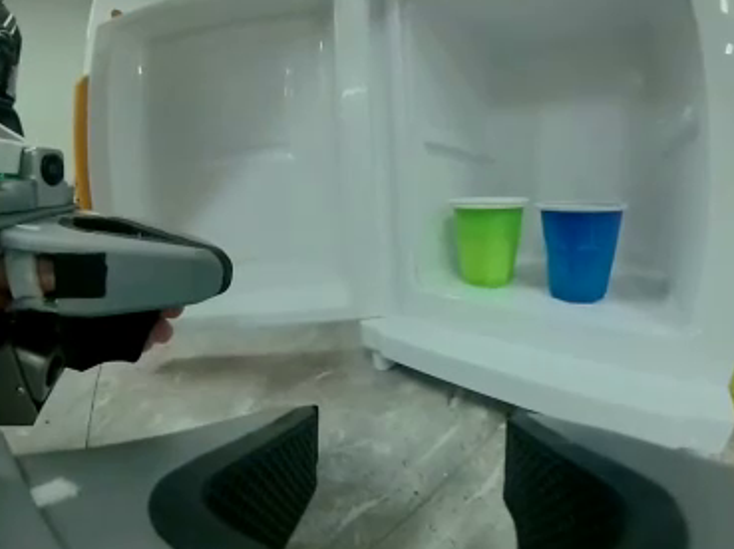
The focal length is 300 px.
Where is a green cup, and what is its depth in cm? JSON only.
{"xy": [488, 245], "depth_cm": 26.4}
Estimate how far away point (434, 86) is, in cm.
28.3
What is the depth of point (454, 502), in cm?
14.9
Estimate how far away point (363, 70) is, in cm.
24.1
